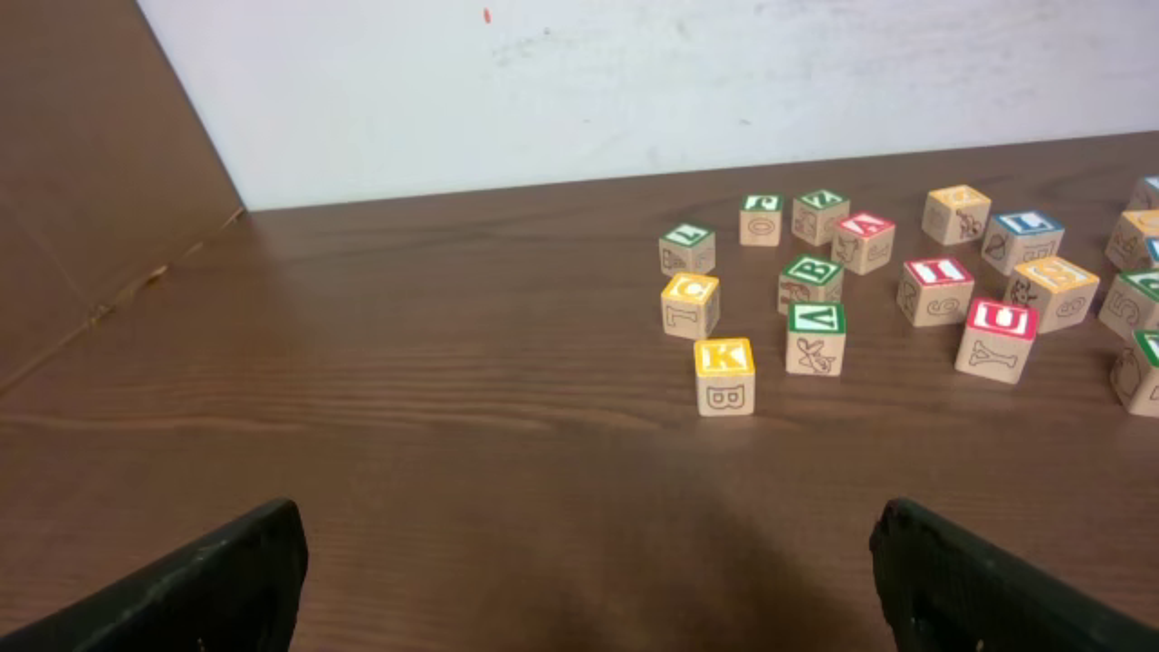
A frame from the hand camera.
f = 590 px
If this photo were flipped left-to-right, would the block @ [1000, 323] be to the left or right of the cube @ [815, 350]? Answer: left
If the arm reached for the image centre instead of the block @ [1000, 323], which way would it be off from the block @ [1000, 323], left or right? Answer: left
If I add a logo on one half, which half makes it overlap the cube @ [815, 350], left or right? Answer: right
